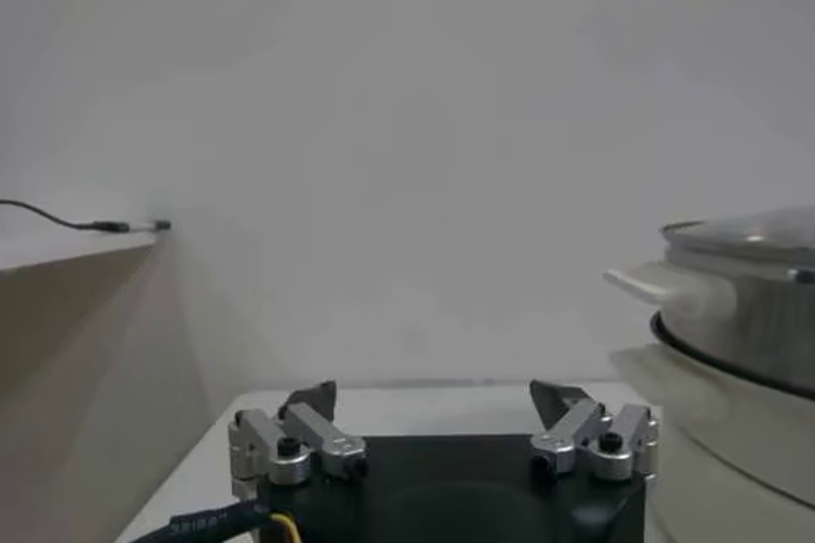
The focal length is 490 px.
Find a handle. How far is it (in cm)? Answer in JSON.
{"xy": [694, 294], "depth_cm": 26.7}
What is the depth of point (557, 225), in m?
0.608
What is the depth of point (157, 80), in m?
0.589
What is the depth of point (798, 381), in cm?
23.4
